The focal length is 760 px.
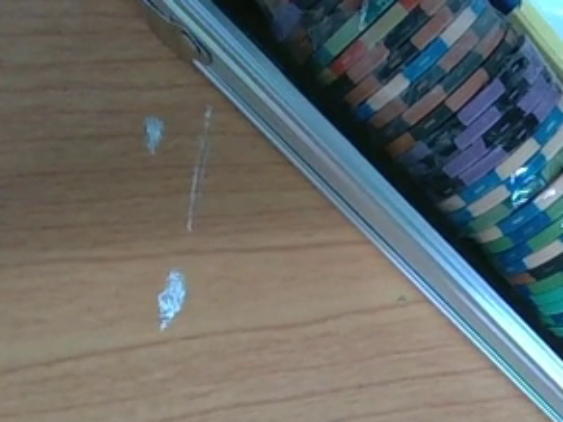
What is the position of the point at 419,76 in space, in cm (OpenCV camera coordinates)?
(2.8, -2.7, 15.3)

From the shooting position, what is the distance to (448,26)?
0.500 ft

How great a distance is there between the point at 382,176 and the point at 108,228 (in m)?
0.064

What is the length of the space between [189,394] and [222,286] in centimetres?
2.7

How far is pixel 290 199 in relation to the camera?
0.188m

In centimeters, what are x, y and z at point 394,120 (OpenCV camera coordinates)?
(2.4, -1.9, 15.9)

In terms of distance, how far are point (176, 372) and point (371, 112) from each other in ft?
0.246

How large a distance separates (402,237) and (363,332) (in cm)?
3.3

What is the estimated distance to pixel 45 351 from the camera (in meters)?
0.174

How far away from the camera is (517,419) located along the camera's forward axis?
0.636 ft

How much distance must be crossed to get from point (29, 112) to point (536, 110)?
110mm

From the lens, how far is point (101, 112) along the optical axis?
0.597ft

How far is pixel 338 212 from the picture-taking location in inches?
7.50

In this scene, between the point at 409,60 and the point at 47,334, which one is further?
the point at 47,334

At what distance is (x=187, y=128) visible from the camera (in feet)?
0.608

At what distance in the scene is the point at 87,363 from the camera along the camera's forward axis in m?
0.175

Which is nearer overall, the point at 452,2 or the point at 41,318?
the point at 452,2

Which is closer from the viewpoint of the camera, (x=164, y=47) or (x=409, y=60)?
(x=409, y=60)

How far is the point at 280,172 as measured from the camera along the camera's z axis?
18.9 cm

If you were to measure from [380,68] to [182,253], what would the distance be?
0.064 m

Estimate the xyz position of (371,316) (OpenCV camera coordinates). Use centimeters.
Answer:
(2.3, 2.7, 18.9)
